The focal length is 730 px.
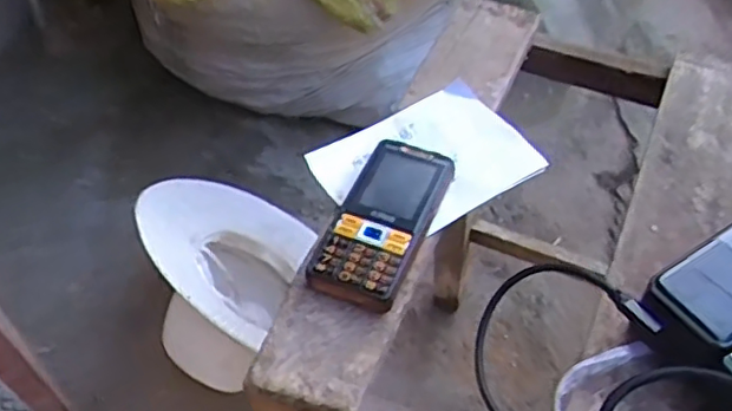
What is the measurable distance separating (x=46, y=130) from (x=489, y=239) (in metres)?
0.783

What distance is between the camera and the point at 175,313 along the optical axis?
80.9 cm

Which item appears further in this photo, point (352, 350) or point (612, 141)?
point (612, 141)

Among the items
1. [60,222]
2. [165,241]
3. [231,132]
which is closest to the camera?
[165,241]

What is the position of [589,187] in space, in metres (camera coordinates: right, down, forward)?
(0.309, -0.025, 1.006)

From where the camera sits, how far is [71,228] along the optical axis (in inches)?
41.41

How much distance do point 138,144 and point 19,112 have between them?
24.4cm

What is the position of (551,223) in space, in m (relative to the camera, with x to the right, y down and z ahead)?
(0.255, 0.025, 0.999)

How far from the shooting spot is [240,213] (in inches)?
37.06

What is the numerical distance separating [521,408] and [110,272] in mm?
567

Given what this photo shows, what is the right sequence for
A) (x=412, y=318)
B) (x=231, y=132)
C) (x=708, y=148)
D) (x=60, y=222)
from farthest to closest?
(x=231, y=132)
(x=60, y=222)
(x=412, y=318)
(x=708, y=148)

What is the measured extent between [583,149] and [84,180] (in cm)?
76.2

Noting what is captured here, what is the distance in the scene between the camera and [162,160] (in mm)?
1142

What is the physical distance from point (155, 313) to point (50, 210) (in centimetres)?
28.9

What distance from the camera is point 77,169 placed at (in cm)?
114.1

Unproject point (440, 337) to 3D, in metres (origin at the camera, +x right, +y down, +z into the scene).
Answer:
(0.093, 0.164, 0.904)

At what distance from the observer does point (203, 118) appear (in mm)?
1210

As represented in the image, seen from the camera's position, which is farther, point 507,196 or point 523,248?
point 507,196

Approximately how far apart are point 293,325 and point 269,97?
2.440 feet

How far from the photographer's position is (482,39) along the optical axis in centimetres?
60.1

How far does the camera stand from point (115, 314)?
95.4 centimetres

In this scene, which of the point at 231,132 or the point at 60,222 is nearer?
the point at 60,222

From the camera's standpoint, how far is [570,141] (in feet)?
3.570
